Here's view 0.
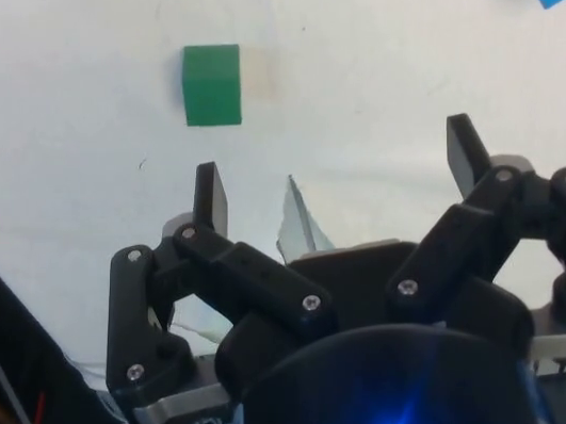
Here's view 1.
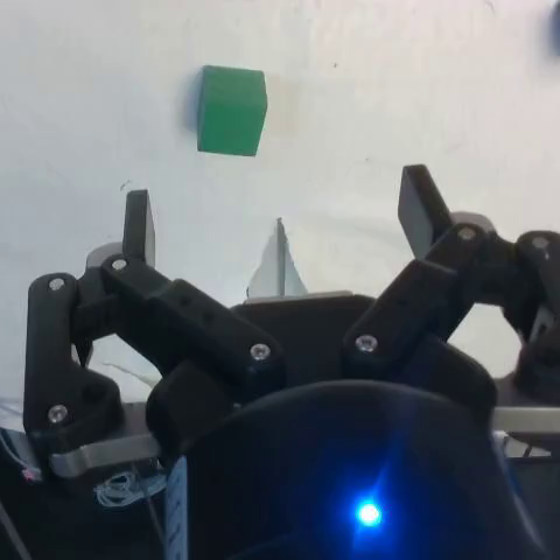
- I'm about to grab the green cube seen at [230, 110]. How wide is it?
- 51mm
